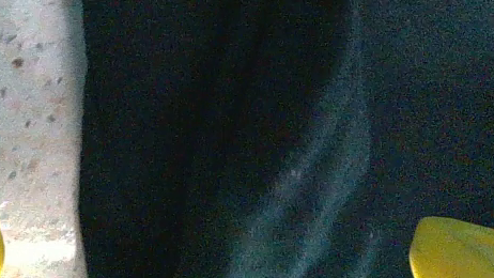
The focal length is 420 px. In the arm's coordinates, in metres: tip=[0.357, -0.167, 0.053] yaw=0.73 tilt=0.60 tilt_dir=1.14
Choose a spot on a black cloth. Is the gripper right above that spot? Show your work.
Black cloth: at (312, 10)
Going straight down, the gripper lands at: (135, 169)
Gap right in the image ≈ 0.050 m
Gap up in the image ≈ 0.047 m
Image right, in the arm's axes = (cos(yaw), sin(yaw)) = (cos(0.73), sin(0.73)) = (0.745, 0.667)
Image up, in the arm's axes = (-sin(yaw), cos(yaw)) = (-0.667, 0.745)
Move = gap right × image right + gap up × image up = 0.050 × (0.745, 0.667) + 0.047 × (-0.667, 0.745) = (0.006, 0.068) m
Target = tip + move = (0.357, -0.167) + (0.006, 0.068) = (0.363, -0.099) m
Distance to move = √(0.006² + 0.068²) = 0.068 m
Lined up (within 0.02 m)? 0.068 ≥ 0.02, so no
